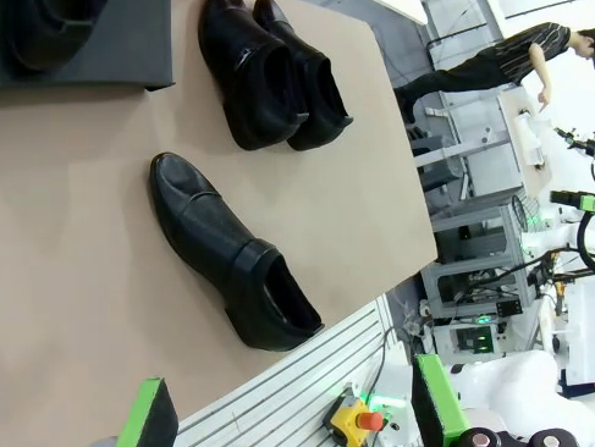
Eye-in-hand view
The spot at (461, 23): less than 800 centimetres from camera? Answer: yep
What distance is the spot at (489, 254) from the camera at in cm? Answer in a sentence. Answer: I'd estimate 259.4 centimetres.
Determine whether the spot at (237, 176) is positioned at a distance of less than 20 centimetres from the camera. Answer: nope
